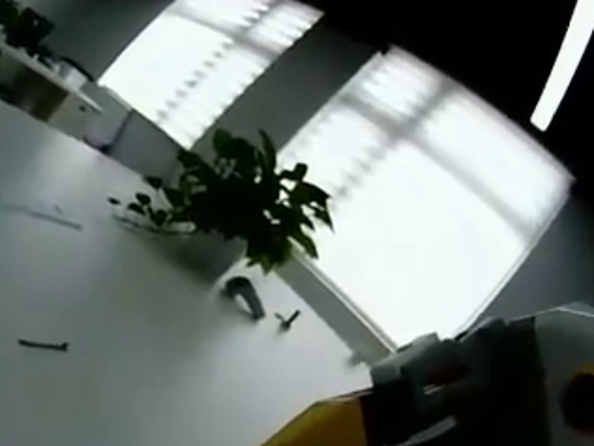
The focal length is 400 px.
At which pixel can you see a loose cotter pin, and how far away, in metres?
[44, 347], 0.268 metres

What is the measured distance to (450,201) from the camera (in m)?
2.567

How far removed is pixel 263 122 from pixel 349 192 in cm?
89.2

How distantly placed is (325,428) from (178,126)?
3.575 m

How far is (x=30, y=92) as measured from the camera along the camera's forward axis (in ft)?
9.546

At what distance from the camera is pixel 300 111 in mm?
3002

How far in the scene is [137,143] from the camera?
1691 mm

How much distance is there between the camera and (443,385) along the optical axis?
143mm

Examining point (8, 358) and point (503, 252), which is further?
point (503, 252)

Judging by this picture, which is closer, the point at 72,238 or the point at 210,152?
the point at 72,238

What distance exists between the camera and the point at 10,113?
770 millimetres

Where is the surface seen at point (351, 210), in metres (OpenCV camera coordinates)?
(0.373, -0.090, 2.715)

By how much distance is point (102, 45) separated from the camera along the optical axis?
4099mm

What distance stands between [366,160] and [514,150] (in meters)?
1.115

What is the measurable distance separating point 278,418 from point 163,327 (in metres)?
0.215

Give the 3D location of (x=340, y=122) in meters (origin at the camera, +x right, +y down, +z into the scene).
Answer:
(0.335, -0.762, 2.927)

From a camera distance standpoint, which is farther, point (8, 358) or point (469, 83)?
point (469, 83)

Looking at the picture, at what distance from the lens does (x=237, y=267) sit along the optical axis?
1341mm
